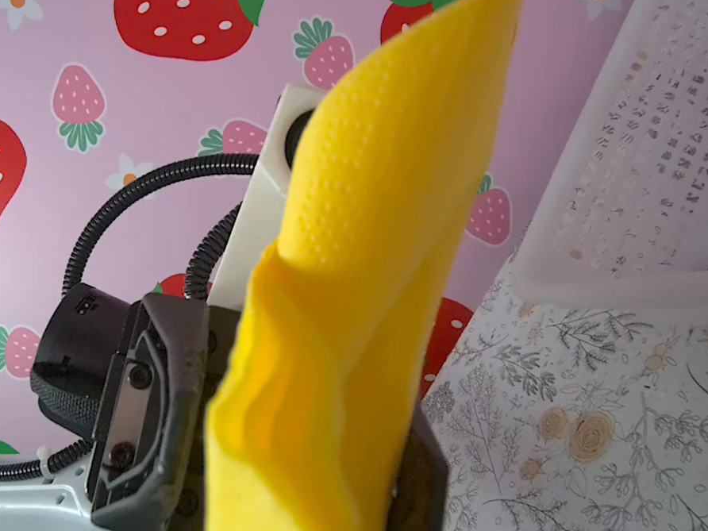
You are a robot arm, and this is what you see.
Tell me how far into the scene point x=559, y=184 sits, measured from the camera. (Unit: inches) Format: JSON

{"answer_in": 17.8}

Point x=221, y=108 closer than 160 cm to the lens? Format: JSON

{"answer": true}

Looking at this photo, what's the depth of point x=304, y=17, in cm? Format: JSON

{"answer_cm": 67.6}

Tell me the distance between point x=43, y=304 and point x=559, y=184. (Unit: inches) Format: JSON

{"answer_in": 22.9}

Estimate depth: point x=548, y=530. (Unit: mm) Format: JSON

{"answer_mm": 427}

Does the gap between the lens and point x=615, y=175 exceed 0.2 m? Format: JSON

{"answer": true}

